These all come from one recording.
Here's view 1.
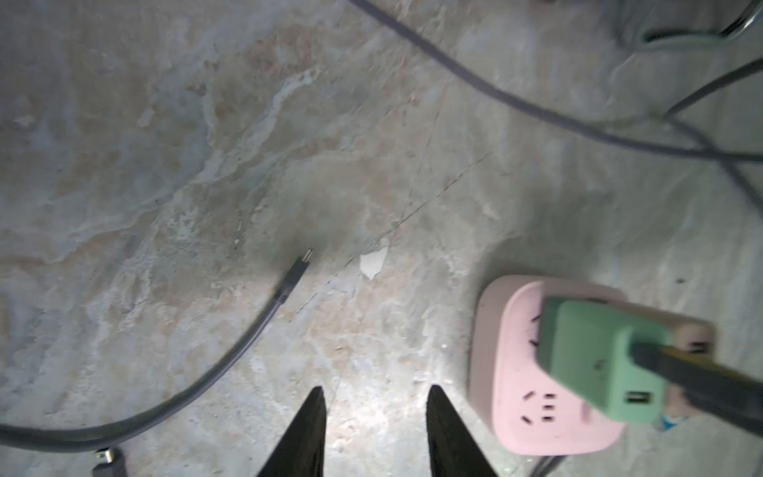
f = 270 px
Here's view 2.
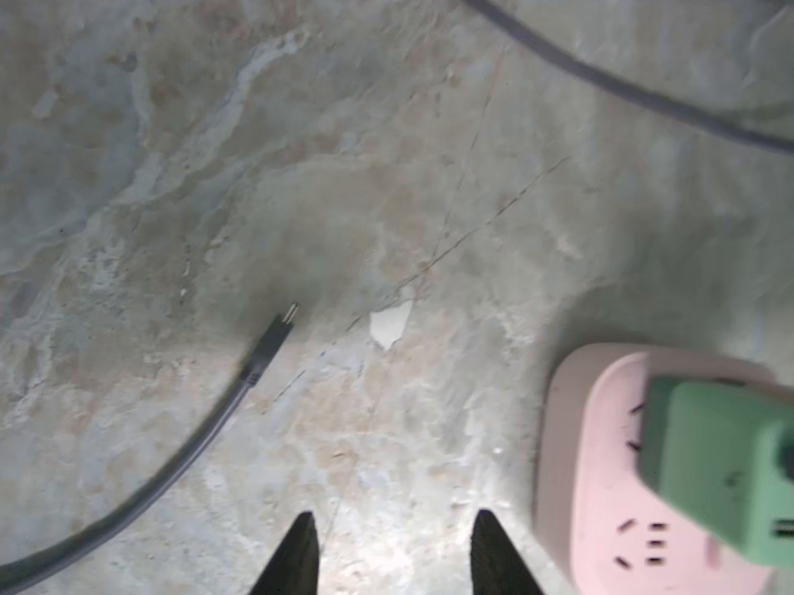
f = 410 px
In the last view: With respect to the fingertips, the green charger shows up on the right side of the frame.
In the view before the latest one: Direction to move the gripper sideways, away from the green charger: left.
